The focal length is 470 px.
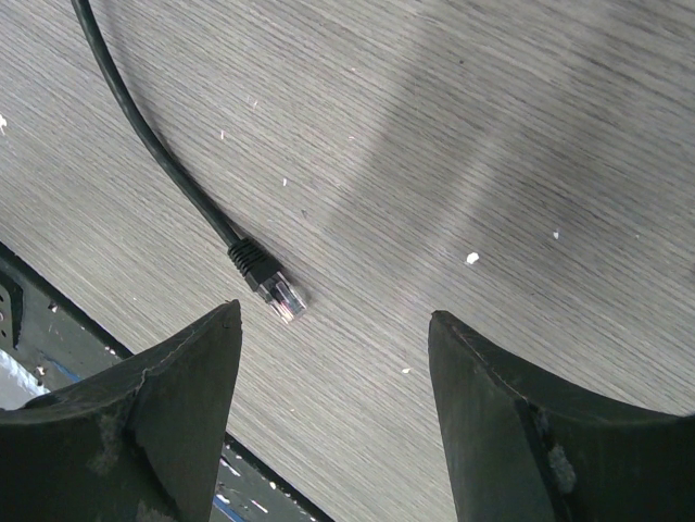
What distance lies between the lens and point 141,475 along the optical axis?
7.6 cm

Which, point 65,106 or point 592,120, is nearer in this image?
point 592,120

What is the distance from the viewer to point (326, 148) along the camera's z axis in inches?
7.02

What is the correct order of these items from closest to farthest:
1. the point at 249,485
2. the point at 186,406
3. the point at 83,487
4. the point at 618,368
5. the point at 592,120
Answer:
the point at 83,487 → the point at 186,406 → the point at 592,120 → the point at 618,368 → the point at 249,485

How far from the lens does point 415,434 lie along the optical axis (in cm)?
21.7

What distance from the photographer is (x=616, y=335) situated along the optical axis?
0.157m

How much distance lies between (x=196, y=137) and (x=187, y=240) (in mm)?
55

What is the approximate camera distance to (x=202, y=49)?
0.610ft

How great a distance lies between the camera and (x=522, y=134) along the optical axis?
5.73 inches

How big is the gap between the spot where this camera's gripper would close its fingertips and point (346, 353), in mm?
71

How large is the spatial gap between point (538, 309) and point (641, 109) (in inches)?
2.77

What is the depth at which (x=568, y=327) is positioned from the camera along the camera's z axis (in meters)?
0.163

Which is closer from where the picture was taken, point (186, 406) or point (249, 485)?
point (186, 406)

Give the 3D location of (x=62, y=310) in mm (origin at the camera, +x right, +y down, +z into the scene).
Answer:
(-198, 34, 321)

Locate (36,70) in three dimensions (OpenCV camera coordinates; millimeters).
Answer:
(-160, -98, 236)

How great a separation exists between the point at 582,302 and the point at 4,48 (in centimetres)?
29.9

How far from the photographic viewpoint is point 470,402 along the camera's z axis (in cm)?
10.0

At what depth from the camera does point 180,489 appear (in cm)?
9.5

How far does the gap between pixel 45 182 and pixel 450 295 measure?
244mm

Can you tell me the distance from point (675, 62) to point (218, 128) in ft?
0.522

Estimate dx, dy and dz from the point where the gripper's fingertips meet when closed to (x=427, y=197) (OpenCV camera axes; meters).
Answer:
(0.034, -0.040, 0.019)

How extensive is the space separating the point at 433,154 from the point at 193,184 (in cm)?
11.6

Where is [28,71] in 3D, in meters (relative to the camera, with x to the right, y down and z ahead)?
(-0.166, -0.099, 0.239)

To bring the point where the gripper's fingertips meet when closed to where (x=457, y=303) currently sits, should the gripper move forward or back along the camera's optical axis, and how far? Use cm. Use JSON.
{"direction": "forward", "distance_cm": 3.0}

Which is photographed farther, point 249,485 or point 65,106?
point 249,485

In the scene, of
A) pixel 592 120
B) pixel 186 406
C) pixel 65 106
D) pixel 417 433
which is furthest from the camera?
pixel 65 106

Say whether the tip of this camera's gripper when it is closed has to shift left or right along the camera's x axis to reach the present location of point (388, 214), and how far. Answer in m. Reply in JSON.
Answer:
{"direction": "right", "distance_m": 0.021}
